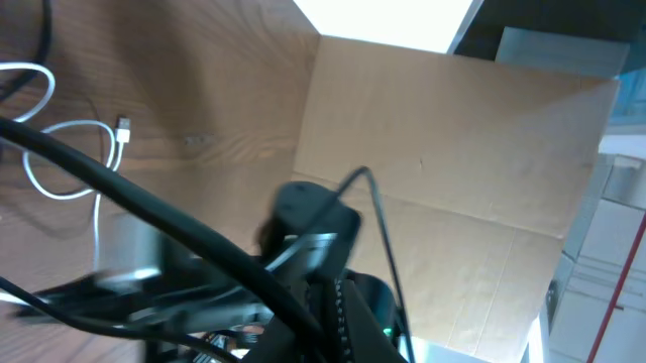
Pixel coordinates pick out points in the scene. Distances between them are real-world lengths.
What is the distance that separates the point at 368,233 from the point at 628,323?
294.3cm

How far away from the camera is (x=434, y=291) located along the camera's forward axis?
0.956m

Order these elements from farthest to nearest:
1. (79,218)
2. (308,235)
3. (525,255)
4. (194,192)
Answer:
(525,255) → (194,192) → (79,218) → (308,235)

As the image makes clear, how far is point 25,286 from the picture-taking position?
0.301 m

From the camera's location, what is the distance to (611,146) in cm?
266.1

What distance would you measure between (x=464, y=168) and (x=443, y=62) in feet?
0.950

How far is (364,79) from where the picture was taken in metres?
0.921

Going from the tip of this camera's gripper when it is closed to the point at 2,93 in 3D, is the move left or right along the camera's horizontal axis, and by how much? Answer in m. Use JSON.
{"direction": "left", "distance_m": 0.244}

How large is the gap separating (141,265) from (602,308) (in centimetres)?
356.5

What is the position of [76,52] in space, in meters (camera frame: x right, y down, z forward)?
(-0.224, -0.116, 0.291)

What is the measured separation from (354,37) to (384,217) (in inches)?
20.19

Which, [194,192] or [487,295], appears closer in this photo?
[194,192]

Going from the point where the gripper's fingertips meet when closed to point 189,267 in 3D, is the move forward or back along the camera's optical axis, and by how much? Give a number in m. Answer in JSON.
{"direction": "forward", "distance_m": 0.114}

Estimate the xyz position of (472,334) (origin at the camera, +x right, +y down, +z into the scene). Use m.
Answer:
(0.429, 0.443, 0.946)

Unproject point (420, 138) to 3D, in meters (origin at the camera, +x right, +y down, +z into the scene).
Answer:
(0.262, -0.120, 0.904)

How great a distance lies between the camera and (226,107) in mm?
559

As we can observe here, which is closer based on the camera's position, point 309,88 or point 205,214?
point 205,214

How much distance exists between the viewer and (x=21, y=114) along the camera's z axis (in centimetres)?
26.2

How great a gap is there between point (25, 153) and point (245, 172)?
43.5 cm

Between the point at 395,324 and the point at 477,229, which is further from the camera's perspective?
the point at 477,229

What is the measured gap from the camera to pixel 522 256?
0.881m

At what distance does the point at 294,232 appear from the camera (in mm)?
222

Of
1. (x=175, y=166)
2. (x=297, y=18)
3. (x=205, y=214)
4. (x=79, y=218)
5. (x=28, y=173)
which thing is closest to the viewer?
(x=28, y=173)

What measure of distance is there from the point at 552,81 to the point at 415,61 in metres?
0.336

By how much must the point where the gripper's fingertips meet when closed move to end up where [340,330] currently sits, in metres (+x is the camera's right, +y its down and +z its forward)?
(0.004, -0.002, -0.026)

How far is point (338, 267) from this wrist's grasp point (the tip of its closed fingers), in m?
0.146

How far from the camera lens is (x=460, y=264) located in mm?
925
